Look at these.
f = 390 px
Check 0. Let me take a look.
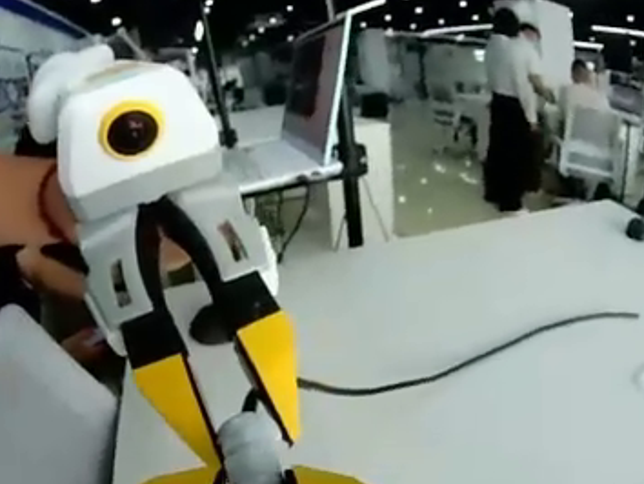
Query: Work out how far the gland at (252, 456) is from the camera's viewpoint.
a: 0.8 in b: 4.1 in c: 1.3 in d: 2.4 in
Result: b: 4.1 in
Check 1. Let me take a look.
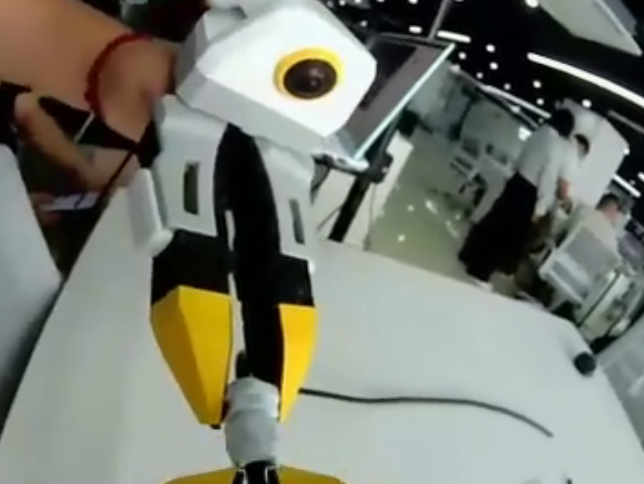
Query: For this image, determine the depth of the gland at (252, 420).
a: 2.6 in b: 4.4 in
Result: b: 4.4 in
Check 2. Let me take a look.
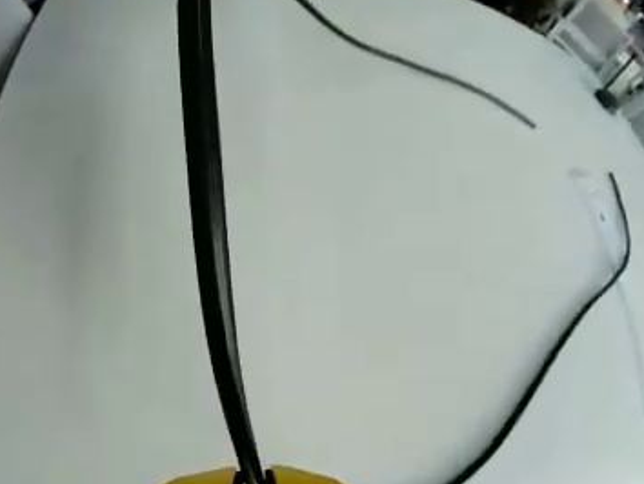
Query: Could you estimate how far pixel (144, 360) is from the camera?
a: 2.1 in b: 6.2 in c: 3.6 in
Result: b: 6.2 in
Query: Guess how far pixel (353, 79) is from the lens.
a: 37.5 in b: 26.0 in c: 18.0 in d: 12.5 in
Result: d: 12.5 in
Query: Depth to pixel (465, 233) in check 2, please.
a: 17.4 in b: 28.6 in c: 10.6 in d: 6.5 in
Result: c: 10.6 in
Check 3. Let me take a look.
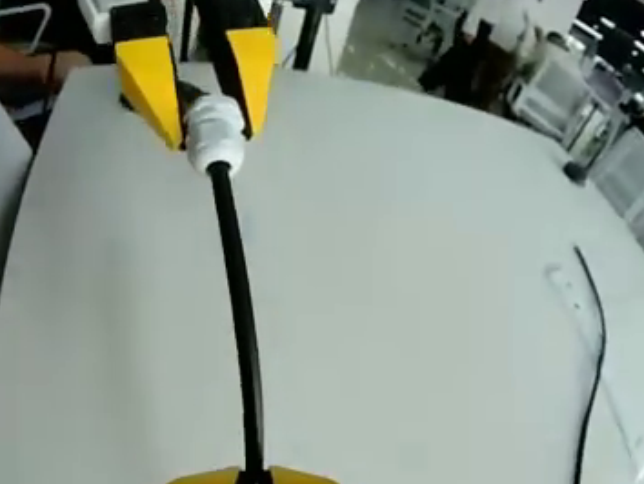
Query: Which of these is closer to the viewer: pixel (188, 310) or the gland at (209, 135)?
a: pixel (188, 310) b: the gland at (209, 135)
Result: b: the gland at (209, 135)
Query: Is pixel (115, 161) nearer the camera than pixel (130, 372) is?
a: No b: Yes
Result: a: No
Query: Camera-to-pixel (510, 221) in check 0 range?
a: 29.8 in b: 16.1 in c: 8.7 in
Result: a: 29.8 in
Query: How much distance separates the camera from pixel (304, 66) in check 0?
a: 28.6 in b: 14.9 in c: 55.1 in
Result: a: 28.6 in
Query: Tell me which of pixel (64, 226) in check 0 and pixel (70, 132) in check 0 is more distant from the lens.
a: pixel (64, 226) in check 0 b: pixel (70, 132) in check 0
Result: a: pixel (64, 226) in check 0
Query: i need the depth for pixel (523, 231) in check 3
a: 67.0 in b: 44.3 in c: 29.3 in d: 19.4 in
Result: d: 19.4 in
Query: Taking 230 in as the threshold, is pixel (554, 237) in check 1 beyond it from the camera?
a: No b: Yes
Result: a: No
